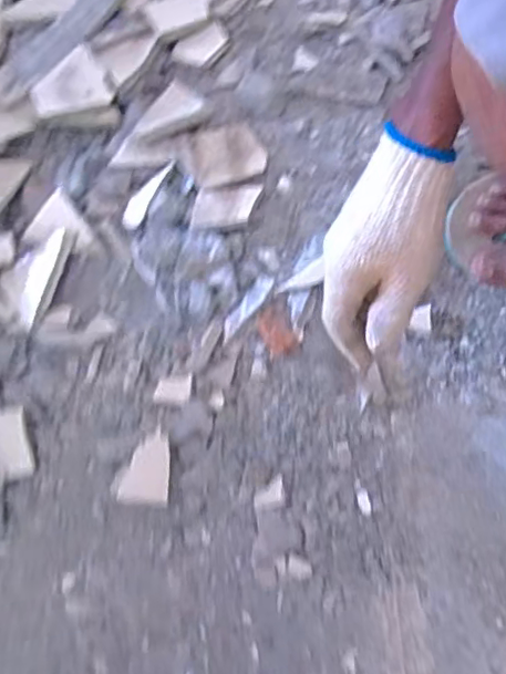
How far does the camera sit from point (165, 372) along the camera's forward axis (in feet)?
1.924

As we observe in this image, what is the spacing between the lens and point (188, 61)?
2.076ft

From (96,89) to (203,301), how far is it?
0.732ft

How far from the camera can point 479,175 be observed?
52.5 centimetres

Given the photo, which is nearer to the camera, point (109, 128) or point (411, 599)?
point (411, 599)

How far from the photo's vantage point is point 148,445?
54.3 centimetres

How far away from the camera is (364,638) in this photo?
1.706ft

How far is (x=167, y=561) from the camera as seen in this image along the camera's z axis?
0.559 m

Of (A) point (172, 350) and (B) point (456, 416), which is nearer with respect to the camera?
(B) point (456, 416)

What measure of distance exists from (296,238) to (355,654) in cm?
36.1

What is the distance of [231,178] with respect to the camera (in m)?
0.605

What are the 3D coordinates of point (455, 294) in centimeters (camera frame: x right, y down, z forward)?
(19.0, -4.0, 56.1)

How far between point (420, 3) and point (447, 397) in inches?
15.51

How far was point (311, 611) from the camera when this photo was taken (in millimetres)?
532

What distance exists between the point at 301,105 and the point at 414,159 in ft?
0.851

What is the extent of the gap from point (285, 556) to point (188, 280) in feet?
0.846

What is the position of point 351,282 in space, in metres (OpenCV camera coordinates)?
(0.072, -0.038, 0.431)

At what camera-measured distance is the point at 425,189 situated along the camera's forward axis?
0.393 m

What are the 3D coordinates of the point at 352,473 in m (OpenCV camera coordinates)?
(0.090, 0.115, 0.543)

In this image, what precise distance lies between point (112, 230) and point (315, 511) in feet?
1.050
